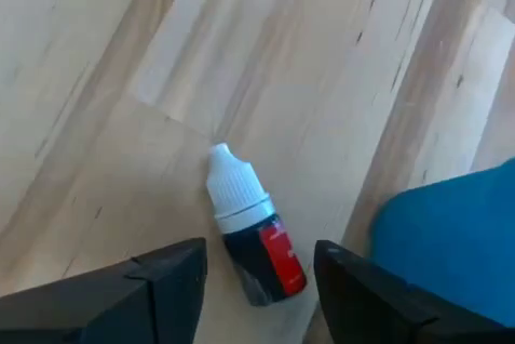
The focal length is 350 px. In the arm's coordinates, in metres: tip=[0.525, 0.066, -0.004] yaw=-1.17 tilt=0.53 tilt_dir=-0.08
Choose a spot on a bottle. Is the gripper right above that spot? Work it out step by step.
Bottle: pixel (249, 223)
Going straight down, the gripper lands at: (264, 253)
Error right in the image ~ -0.009 m
Error up in the image ~ 0.009 m
Image right, in the arm's axes = (cos(yaw), sin(yaw)) = (cos(-1.17), sin(-1.17)) = (0.390, -0.921)
Image up, in the arm's axes = (-sin(yaw), cos(yaw)) = (0.921, 0.390)
Move = error right * image right + error up * image up = -0.009 * (0.390, -0.921) + 0.009 * (0.921, 0.390) = (0.005, 0.012) m
New position = tip + move = (0.525, 0.066) + (0.005, 0.012) = (0.530, 0.078) m
Length of the move = sqrt(0.005**2 + 0.012**2) = 0.013 m
Lined up (within 0.02 m)? 0.013 < 0.02, so yes
